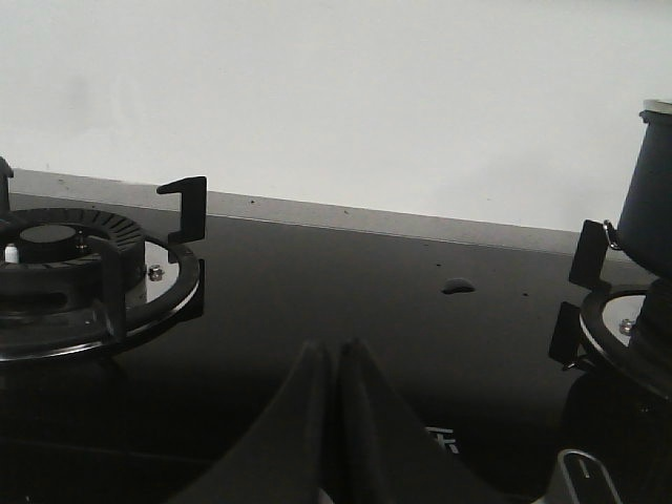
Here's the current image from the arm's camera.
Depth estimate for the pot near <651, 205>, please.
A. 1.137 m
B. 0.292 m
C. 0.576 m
B.
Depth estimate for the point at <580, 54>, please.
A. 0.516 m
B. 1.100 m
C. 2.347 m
A.
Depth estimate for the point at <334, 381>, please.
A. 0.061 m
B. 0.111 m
B.
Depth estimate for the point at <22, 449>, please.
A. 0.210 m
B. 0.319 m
A.
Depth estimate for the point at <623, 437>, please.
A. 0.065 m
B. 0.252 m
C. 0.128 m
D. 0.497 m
B.
